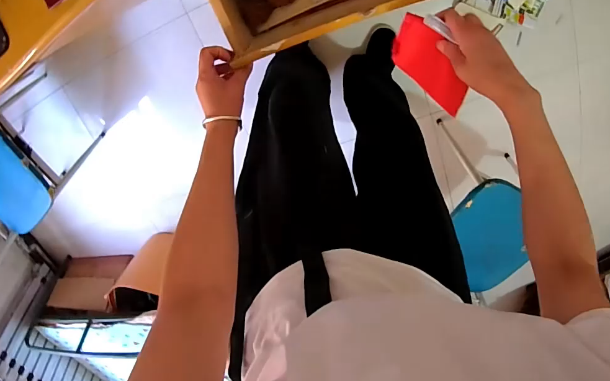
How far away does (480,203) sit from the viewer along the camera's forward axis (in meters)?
0.880

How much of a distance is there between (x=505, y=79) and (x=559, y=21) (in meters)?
0.976

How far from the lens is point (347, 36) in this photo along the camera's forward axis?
3.558 ft

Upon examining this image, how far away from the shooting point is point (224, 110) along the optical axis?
0.481 meters

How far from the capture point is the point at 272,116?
73.8 cm

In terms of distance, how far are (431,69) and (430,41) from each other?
3.6 cm

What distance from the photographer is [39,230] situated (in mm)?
1705

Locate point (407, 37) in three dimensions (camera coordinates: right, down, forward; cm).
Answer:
(13.2, -19.5, 44.8)

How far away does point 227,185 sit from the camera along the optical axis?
1.513ft

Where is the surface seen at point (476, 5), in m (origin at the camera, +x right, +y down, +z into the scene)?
(0.513, -0.539, 0.953)

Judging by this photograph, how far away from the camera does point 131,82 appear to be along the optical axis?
1268 mm

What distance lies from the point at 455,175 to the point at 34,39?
4.382ft

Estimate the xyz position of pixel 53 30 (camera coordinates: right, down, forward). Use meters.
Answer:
(-0.369, -0.215, 0.426)

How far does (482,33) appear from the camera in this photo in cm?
38.5

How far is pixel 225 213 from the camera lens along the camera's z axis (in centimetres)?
43.2
